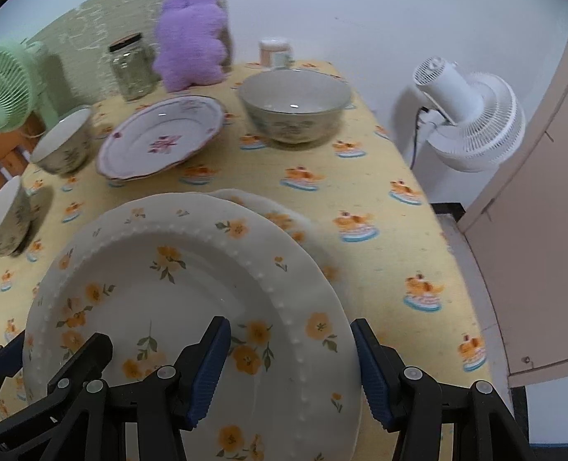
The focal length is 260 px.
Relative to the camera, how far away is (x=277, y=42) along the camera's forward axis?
0.382 meters

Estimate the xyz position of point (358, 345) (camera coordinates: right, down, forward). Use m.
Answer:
(0.031, 0.047, 0.094)

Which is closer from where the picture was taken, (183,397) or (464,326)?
(183,397)

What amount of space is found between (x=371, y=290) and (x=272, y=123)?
182mm

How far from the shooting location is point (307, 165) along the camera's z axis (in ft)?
0.916

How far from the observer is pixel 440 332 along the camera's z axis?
0.176m

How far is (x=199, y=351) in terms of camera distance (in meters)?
0.085

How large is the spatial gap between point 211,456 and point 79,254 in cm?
14.0

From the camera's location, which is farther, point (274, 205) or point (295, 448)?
point (274, 205)

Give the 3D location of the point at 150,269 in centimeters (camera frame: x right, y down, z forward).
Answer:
(-7.8, 2.1, 13.3)

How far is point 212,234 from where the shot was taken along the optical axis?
0.407 feet

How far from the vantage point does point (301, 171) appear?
0.896 ft

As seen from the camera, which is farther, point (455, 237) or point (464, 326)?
point (455, 237)

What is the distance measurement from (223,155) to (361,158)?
0.165 metres

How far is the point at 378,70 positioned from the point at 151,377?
71.0 cm

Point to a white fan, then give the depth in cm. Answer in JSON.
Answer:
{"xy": [473, 115], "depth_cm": 40.5}

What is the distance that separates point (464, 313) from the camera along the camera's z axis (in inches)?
7.24

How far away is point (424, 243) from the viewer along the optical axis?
22.5 centimetres
